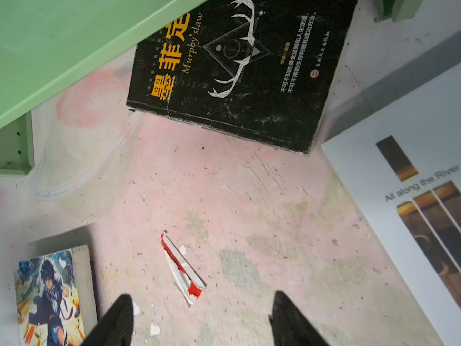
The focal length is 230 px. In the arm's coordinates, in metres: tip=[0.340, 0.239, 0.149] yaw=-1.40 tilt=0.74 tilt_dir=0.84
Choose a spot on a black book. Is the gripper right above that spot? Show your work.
Black book: at (235, 69)
Where the gripper would land: (270, 242)
Offset right in the picture ≈ -0.022 m
Offset up in the picture ≈ 0.153 m
Picture right, in the arm's axes = (cos(yaw), sin(yaw)) = (cos(-1.40), sin(-1.40)) = (0.170, -0.985)
Picture up, in the arm's axes = (-sin(yaw), cos(yaw)) = (0.985, 0.170)
Move = offset right × picture right + offset up × picture up = -0.022 × (0.170, -0.985) + 0.153 × (0.985, 0.170) = (0.147, 0.048) m
Target = tip + move = (0.340, 0.239) + (0.147, 0.048) = (0.487, 0.287) m
Distance to move = √(0.147² + 0.048²) = 0.155 m
Lined up (within 0.02 m)? 0.155 ≥ 0.02, so no
